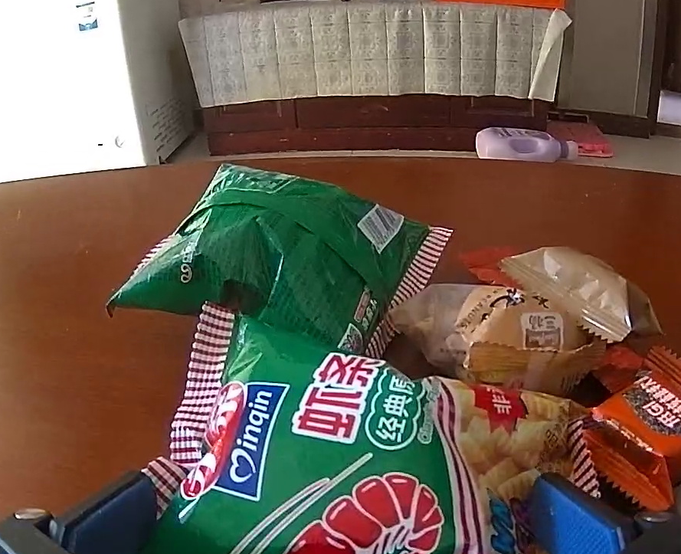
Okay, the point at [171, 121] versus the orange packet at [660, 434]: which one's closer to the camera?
the orange packet at [660, 434]
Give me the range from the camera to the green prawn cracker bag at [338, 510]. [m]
about 0.101 meters
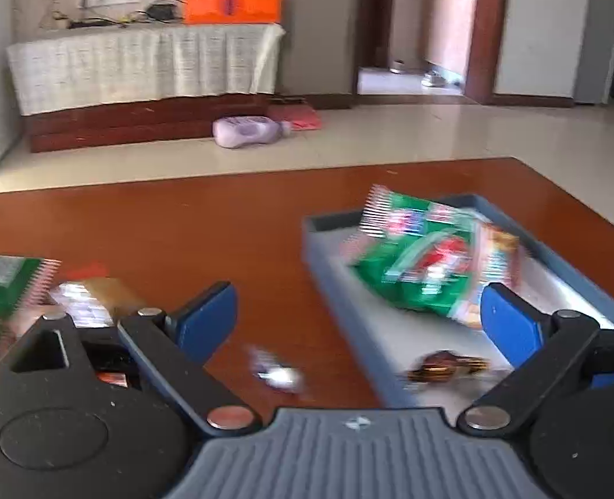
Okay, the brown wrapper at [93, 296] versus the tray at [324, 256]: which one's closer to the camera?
the brown wrapper
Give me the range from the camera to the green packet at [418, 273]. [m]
about 0.294 meters
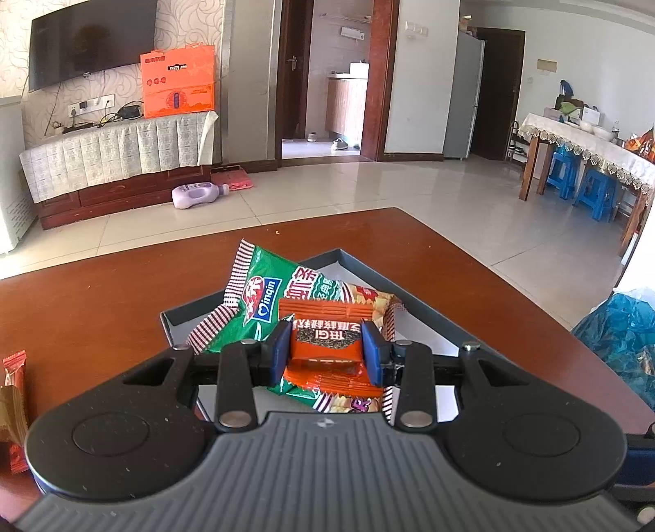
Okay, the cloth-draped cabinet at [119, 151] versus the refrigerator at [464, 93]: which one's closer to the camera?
the cloth-draped cabinet
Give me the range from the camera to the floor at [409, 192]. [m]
about 2.082 meters
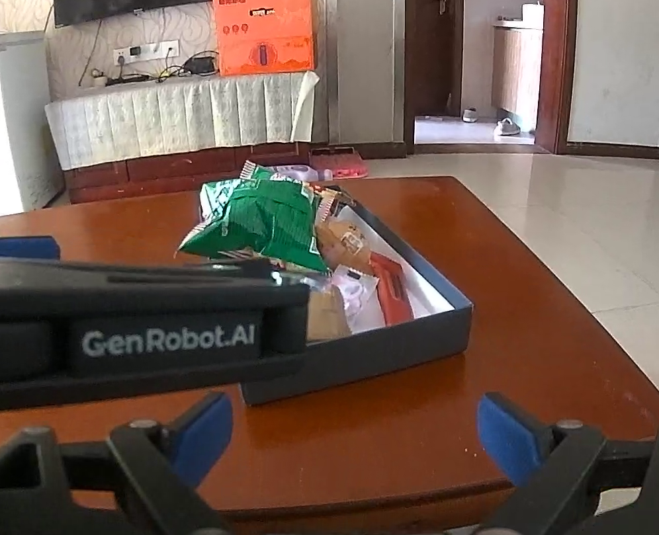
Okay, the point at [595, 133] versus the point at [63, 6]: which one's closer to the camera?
the point at [63, 6]
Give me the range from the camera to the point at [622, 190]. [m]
about 2.246 meters
